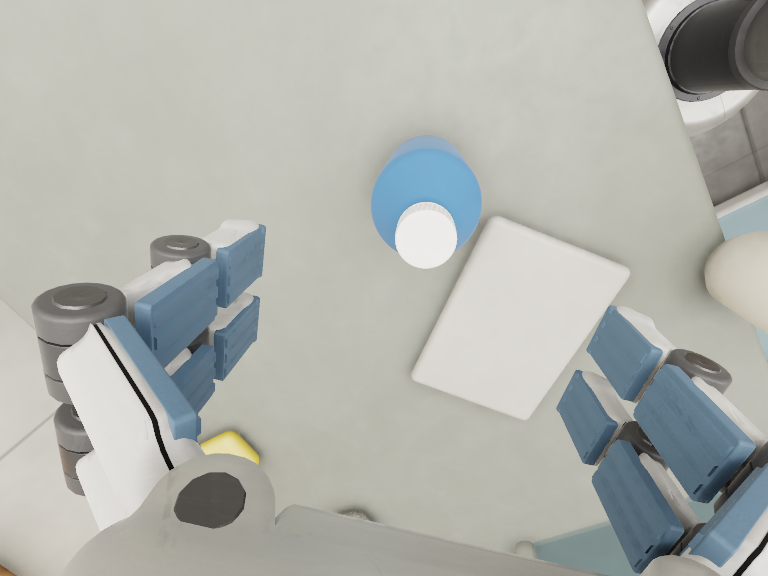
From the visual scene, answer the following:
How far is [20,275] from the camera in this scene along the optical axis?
24.60 inches

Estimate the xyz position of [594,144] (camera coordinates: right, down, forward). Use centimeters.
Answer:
(24.9, -17.0, 47.3)

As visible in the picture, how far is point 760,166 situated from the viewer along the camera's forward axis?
4.175ft

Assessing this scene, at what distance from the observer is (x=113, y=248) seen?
23.22 inches

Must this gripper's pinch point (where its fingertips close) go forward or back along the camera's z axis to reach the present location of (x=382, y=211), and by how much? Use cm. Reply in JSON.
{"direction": "forward", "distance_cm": 19.0}

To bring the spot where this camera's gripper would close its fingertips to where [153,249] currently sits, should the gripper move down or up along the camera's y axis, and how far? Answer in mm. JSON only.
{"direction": "up", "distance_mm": 23}

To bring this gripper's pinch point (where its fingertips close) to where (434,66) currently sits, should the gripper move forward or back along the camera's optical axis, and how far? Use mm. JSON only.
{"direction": "forward", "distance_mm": 307}

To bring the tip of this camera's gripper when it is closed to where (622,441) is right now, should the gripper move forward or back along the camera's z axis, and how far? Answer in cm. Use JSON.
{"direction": "back", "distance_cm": 3.0}

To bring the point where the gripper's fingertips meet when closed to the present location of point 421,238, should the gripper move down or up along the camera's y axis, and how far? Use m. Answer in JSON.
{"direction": "up", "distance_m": 0.046}

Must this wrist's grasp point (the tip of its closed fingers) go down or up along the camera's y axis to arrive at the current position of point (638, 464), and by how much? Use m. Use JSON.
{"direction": "down", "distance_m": 0.036}

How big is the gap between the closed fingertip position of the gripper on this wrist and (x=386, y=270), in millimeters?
419

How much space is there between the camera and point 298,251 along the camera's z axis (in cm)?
56.5

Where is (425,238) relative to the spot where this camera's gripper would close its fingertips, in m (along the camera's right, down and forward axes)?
(0.014, -0.046, 0.123)

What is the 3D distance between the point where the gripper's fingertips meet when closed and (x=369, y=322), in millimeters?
458

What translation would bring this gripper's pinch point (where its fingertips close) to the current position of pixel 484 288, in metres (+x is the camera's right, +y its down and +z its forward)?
(0.121, -0.012, 0.391)

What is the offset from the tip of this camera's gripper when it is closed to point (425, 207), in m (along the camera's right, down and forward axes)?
(0.014, -0.066, 0.120)

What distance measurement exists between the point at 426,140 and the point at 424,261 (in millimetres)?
186

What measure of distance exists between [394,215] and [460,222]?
0.176 feet

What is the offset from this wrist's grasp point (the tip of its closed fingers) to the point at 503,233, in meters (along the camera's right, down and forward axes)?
(0.137, -0.081, 0.357)

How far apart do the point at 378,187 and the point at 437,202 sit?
6.6 cm
